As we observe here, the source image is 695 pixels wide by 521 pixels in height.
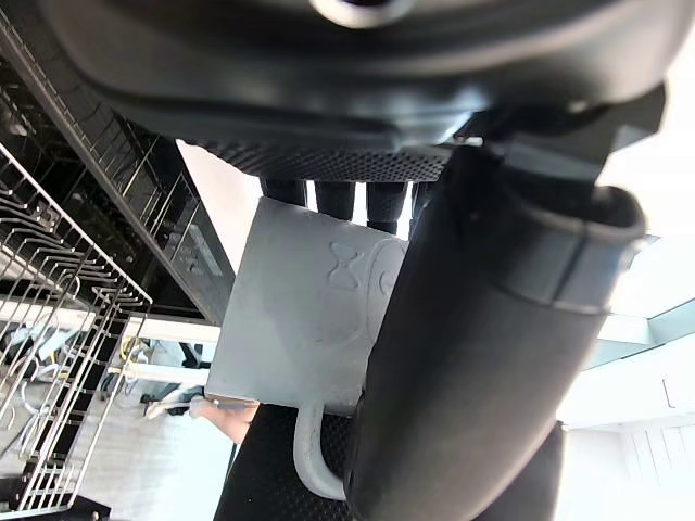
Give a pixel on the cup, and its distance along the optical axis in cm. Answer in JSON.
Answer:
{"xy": [314, 314], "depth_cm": 10.3}

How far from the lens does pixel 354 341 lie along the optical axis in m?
0.102

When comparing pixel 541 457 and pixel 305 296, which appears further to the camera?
pixel 305 296

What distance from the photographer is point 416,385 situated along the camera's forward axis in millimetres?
57

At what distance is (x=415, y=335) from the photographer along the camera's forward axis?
2.22 inches

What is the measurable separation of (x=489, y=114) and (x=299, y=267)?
7.5 centimetres

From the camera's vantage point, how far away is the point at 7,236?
1.371ft

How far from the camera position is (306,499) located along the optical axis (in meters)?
0.096

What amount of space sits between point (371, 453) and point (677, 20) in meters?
0.082

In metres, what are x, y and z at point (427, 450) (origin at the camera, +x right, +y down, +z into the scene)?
(0.012, 0.032, 0.061)

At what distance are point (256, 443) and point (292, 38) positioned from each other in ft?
0.344

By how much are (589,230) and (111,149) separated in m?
0.374

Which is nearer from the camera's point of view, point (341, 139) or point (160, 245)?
point (341, 139)

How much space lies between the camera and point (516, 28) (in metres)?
0.036

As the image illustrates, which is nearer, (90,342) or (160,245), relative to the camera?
(160,245)

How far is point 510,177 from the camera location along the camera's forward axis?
44 mm

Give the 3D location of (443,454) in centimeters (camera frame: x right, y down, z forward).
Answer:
(1.5, 3.3, 6.0)

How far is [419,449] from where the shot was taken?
0.200 ft
